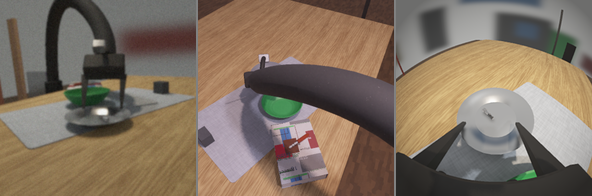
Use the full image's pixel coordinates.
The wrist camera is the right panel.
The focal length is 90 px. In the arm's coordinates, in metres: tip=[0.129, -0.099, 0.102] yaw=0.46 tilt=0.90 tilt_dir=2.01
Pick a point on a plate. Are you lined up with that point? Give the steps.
Plate: at (498, 128)
Going straight down, the gripper lands at: (490, 128)
Gap right in the image ≈ 0.016 m
Gap up in the image ≈ 0.000 m
Image right, in the arm's axes = (cos(yaw), sin(yaw)) = (cos(0.46), sin(0.46)) = (0.896, 0.444)
Image up, in the arm's axes = (-sin(yaw), cos(yaw)) = (-0.444, 0.896)
Move = gap right × image right + gap up × image up = 0.016 × (0.896, 0.444) + 0.000 × (-0.444, 0.896) = (0.014, 0.007) m
Goal = tip + move = (0.129, -0.099) + (0.014, 0.007) = (0.143, -0.092) m
Distance to move = √(0.014² + 0.007²) = 0.016 m
Lined up (within 0.02 m)? 0.016 < 0.02, so yes
